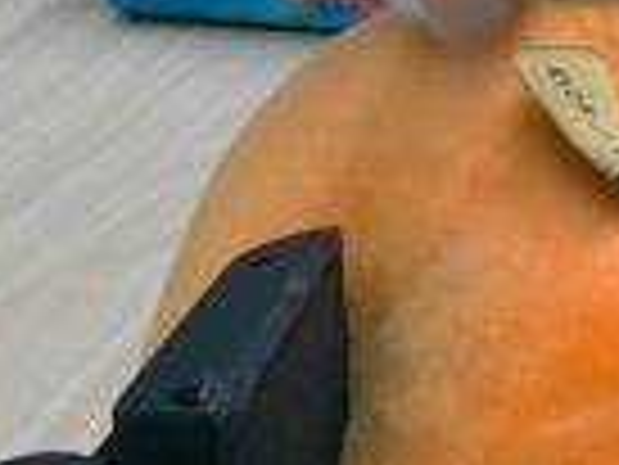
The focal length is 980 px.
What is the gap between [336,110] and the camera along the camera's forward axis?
10.4cm

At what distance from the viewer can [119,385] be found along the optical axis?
0.22 metres

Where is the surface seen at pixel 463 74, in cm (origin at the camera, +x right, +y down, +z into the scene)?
(1.5, -1.5, 9.4)

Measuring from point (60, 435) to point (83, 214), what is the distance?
7.3cm

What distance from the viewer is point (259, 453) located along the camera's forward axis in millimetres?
73

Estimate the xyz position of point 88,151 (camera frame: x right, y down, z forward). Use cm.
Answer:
(-5.9, -2.3, 29.3)

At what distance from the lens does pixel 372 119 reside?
0.327 feet

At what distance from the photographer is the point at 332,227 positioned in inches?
3.76

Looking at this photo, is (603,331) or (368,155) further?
(368,155)

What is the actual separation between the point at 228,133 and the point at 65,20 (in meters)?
0.10

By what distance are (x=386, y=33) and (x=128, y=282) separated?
0.15 metres

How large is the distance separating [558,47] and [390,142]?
0.76 inches

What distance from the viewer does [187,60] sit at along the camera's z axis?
32.5 centimetres

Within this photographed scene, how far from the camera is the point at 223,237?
10.8 centimetres

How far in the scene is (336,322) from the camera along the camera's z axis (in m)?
0.09

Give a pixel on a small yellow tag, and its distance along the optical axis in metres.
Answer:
(589, 124), 0.082 metres
